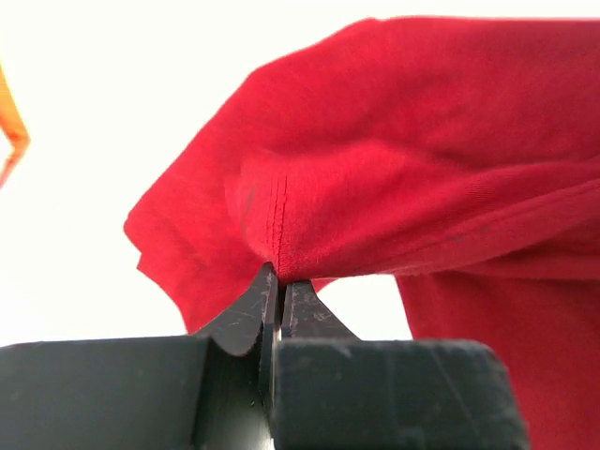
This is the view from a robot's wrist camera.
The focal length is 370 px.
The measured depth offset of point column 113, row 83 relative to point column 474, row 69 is nine centimetres.
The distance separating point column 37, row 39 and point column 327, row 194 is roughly twenty-six centimetres.
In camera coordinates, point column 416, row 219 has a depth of fifteen centimetres.
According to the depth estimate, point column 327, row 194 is fifteen centimetres from the camera.
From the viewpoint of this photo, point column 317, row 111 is eighteen centimetres away.
